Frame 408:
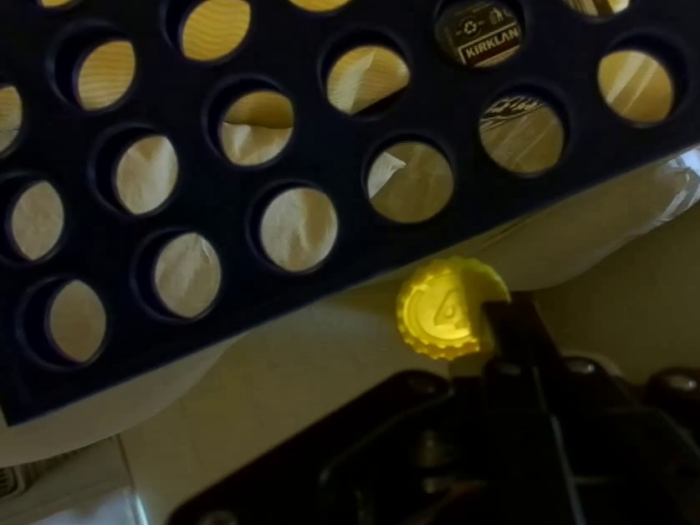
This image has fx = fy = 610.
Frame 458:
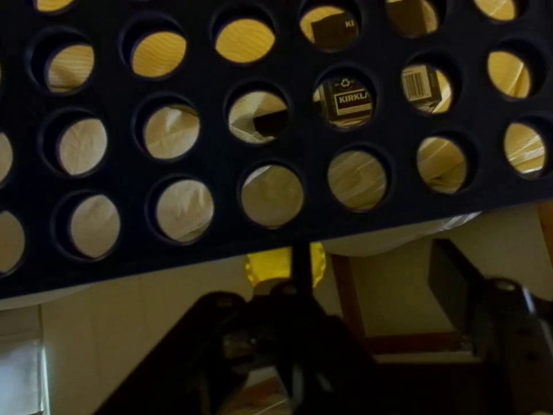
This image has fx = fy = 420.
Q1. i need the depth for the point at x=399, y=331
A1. approx. 6 feet

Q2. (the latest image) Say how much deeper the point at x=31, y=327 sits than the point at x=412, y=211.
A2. approx. 3 feet

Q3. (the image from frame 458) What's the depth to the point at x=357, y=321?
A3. approx. 7 feet

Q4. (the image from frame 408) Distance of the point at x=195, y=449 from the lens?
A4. approx. 4 feet

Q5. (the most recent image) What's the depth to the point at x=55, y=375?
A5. approx. 4 feet

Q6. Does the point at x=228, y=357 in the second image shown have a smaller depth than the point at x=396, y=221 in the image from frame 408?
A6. yes

